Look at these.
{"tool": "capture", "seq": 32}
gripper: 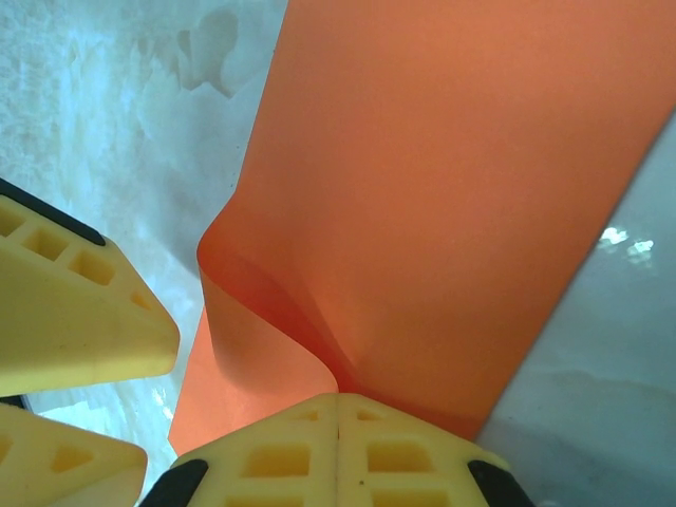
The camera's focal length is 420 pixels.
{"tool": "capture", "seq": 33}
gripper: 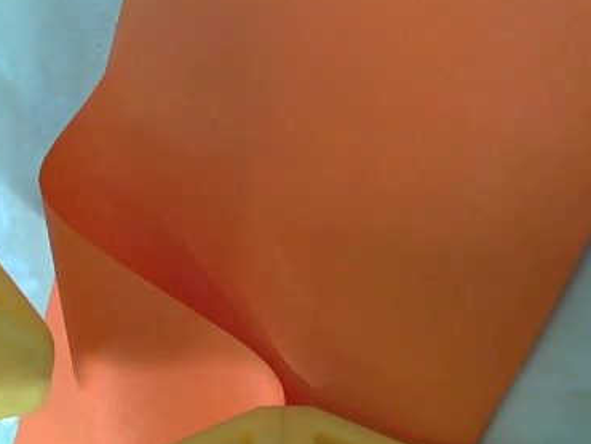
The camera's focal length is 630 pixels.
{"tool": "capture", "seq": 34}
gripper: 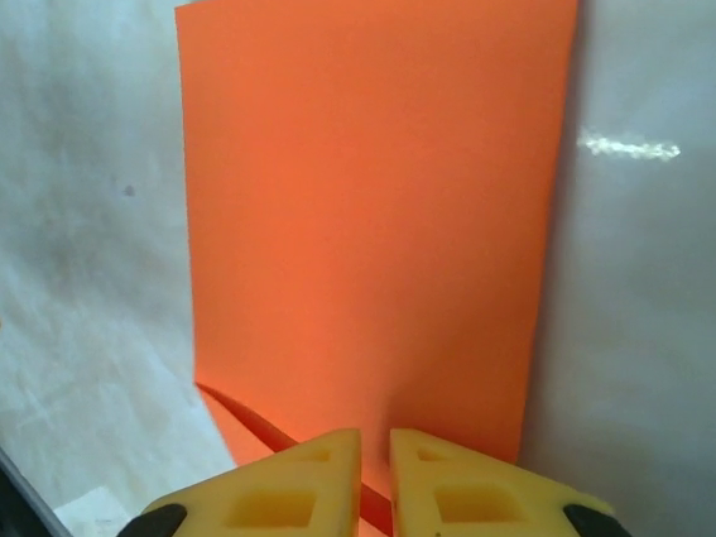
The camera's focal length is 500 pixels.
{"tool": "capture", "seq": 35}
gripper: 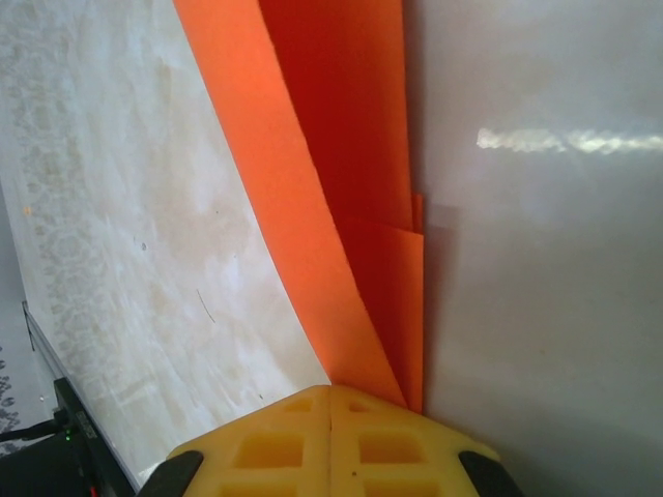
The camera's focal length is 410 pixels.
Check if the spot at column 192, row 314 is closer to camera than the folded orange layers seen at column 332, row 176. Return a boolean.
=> false
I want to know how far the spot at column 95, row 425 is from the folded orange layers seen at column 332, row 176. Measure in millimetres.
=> ~354 millimetres
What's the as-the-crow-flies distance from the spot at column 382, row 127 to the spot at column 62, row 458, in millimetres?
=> ~389 millimetres
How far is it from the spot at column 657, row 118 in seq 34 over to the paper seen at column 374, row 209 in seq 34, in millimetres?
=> ~50 millimetres
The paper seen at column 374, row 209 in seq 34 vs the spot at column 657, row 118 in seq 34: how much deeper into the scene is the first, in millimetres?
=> ~31 millimetres
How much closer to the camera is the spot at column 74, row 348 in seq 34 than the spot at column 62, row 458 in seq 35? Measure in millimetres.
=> 126 millimetres
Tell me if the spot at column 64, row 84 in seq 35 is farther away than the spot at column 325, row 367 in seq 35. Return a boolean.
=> true
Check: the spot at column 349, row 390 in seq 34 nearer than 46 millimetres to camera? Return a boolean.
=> false
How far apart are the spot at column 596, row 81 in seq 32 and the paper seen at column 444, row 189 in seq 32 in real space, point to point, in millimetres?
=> ~31 millimetres
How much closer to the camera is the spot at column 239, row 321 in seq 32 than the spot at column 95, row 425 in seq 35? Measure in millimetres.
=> 197 millimetres
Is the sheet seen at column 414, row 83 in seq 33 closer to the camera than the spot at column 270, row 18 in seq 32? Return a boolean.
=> true
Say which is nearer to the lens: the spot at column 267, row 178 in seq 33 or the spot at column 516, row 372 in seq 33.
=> the spot at column 516, row 372 in seq 33
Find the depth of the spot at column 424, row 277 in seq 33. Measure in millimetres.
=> ~81 millimetres
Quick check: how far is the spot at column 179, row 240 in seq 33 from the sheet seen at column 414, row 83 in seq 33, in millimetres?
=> ~53 millimetres
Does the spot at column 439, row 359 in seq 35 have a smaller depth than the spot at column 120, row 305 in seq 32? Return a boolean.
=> true
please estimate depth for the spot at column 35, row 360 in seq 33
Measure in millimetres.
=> ~96 millimetres
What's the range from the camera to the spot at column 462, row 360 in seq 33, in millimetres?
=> ~79 millimetres
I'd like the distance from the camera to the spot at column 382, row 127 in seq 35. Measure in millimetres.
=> ~69 millimetres
